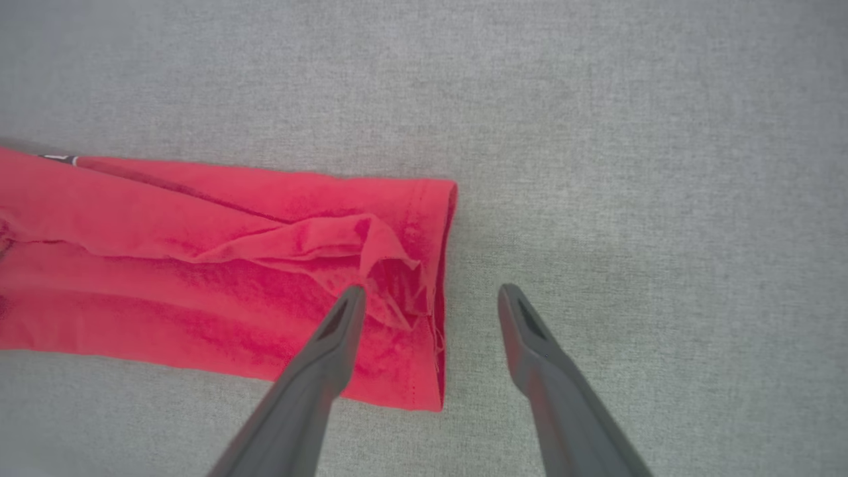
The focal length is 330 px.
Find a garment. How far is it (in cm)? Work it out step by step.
Location: (165, 265)
Endpoints: (214, 371), (230, 167)
Size in pixels = sqrt((230 - 214)^2 + (371 - 167)^2) = 205 px
Real size ≈ 11.0 cm
Distance = focal length * real size / size in pixels = 330 * 11.0 / 205 = 17.7 cm
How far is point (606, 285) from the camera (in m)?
0.155
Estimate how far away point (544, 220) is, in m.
0.160
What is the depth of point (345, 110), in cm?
17.6
